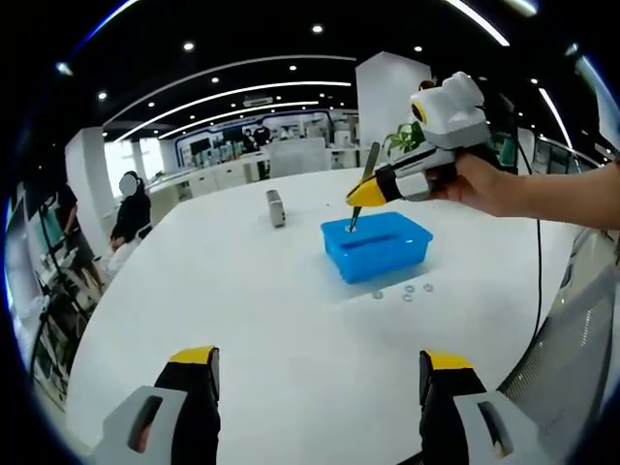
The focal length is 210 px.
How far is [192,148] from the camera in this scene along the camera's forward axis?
3978mm

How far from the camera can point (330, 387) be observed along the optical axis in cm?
17.5

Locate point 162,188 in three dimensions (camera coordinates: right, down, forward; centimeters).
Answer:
(-242.7, -95.6, 234.0)

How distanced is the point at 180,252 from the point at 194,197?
2.344m

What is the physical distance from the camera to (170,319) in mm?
253

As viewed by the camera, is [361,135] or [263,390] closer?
[263,390]

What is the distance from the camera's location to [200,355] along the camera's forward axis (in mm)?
80

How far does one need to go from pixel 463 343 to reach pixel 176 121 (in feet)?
21.500

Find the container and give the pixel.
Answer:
(375, 244)

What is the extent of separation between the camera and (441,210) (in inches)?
21.09

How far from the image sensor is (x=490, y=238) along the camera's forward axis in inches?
15.05

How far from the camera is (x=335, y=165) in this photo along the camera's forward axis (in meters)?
3.611

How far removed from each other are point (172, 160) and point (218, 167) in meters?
4.171

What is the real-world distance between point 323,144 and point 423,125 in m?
1.594

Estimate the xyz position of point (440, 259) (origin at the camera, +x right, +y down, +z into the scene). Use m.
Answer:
(0.226, 0.016, 0.337)

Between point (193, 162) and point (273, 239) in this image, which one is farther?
point (193, 162)

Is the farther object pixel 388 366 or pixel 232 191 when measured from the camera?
pixel 232 191

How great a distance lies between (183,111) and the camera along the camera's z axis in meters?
3.389
